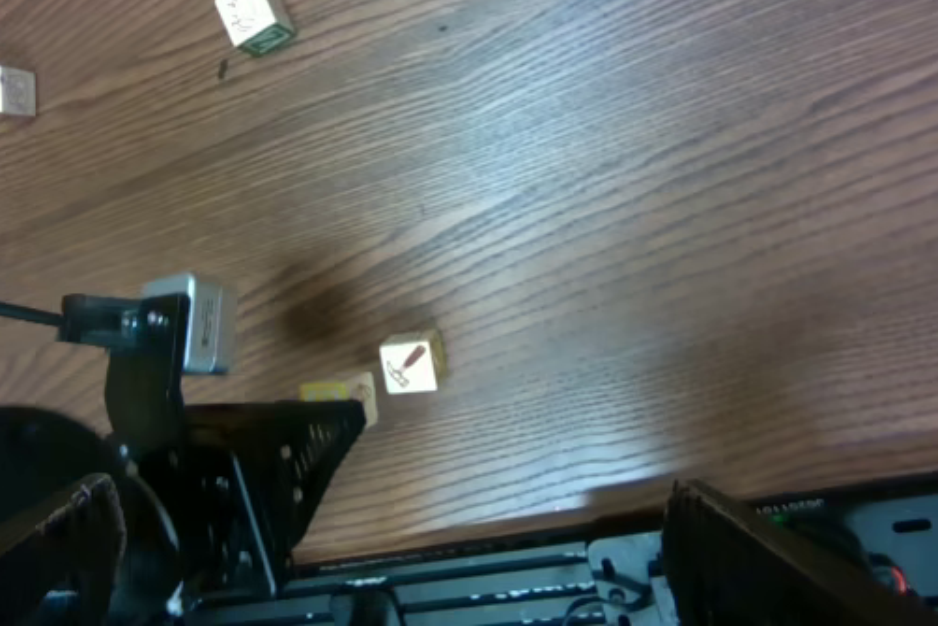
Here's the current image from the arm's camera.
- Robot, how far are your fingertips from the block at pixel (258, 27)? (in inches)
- around 12.6 inches
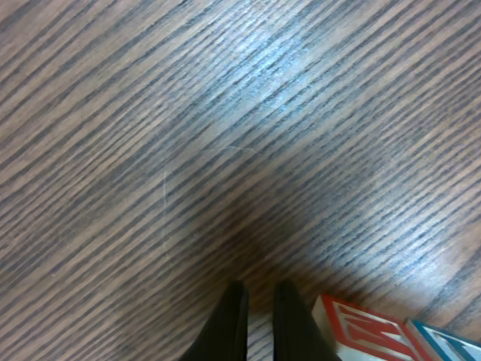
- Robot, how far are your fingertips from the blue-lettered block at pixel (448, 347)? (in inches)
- around 2.4 inches
